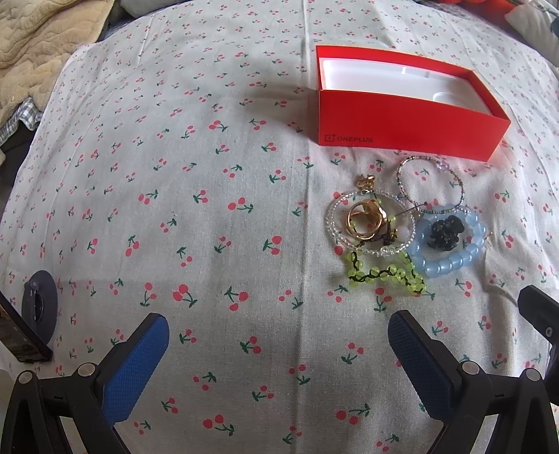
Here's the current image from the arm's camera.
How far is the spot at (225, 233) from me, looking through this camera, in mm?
181 millimetres.

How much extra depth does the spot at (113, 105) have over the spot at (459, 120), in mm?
119 millimetres.

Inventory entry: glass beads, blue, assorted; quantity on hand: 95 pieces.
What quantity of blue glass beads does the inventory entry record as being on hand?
95 pieces.

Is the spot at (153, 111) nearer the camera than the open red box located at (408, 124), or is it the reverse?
The open red box located at (408, 124).

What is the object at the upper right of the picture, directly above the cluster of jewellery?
It is an open red box with a white interior.

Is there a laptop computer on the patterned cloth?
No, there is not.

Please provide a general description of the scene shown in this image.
A surface covered with a pale cloth bearing a red cherry pattern holds an open red container with a white interior and a small cluster of bracelets and other jewellery. Two black gripper fingers with blue pads extend into view from the bottom of the picture. Part of a quilted beige fabric is visible in the upper left corner.

